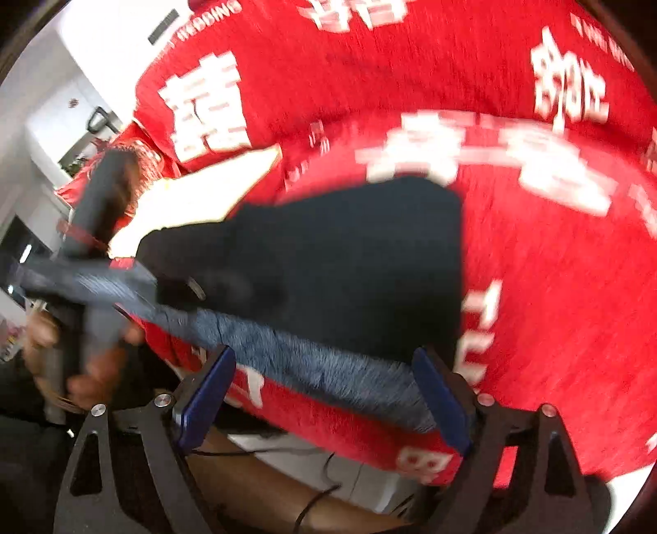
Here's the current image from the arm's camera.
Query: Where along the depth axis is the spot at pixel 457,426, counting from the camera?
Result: About 64 millimeters.
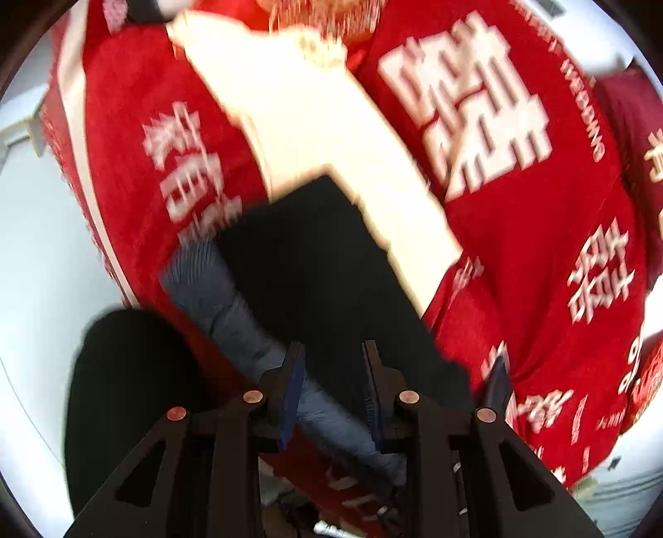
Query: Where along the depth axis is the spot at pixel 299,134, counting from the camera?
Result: About 266 millimeters.
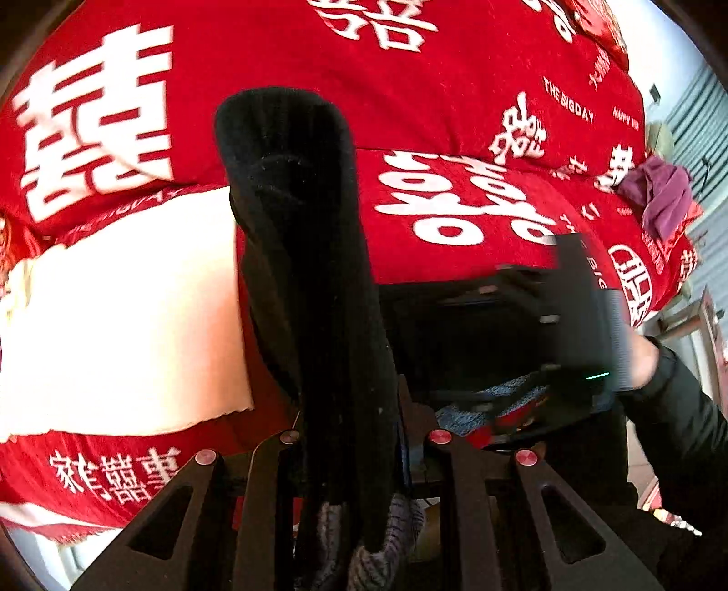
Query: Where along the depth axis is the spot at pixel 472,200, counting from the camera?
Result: About 461 millimeters.
